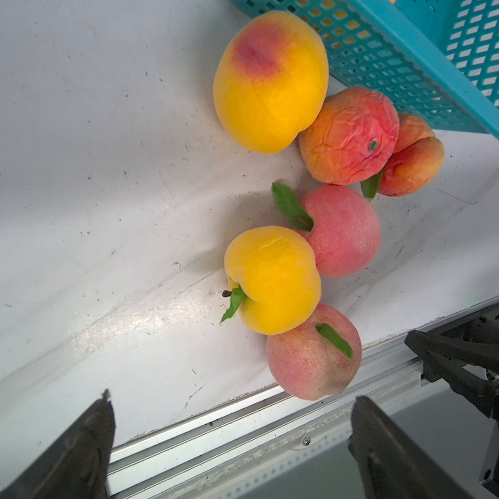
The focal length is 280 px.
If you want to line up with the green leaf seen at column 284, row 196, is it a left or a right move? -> Right.
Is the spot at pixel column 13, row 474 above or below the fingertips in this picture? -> In the picture, the spot at pixel column 13, row 474 is below the fingertips.
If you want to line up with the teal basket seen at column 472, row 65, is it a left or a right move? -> Right.
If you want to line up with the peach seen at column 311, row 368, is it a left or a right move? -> Right.
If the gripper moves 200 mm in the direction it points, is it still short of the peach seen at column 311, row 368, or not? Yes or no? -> No
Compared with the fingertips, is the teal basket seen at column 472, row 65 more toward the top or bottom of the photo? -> The teal basket seen at column 472, row 65 is closer to the top edge than the fingertips.
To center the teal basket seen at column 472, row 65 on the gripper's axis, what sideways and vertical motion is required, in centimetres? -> Move the gripper 23.7 cm right and 11.5 cm up.
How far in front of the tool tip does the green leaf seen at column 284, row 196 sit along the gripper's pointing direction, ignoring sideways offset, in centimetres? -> 18.2 cm forward.
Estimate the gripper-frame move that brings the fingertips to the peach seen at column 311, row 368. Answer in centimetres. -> The fingertips will meet the peach seen at column 311, row 368 after a gripper-frame move of 6.8 cm right, 8.5 cm down and 9.1 cm forward.
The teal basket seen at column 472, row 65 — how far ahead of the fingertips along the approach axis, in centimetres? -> 24.9 cm from the fingertips.
